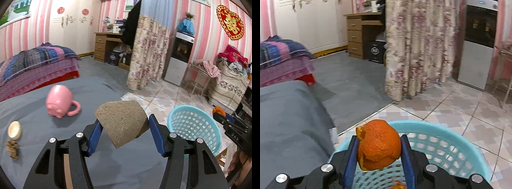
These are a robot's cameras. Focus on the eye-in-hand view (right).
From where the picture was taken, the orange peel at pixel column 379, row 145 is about 4 inches away.
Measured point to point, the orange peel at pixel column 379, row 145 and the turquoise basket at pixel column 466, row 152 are 9 inches apart.
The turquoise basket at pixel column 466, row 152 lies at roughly 9 inches from the camera.
